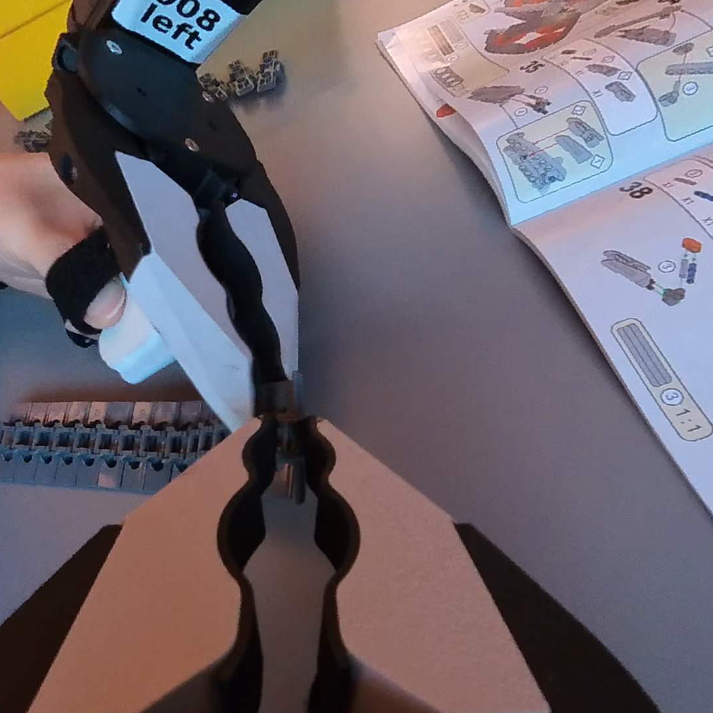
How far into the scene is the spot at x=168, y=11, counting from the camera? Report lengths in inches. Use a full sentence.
The spot at x=168, y=11 sits 8.3 inches from the camera.
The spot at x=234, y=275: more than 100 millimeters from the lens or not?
yes
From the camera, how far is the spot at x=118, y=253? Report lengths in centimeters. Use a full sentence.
The spot at x=118, y=253 sits 16.7 centimeters from the camera.
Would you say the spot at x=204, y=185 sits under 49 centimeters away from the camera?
yes
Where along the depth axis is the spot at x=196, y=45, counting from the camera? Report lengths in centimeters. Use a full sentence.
The spot at x=196, y=45 appears at a camera distance of 22.8 centimeters.
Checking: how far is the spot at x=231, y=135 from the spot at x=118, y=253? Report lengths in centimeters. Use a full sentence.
The Euclidean distance from the spot at x=231, y=135 to the spot at x=118, y=253 measures 8.8 centimeters.
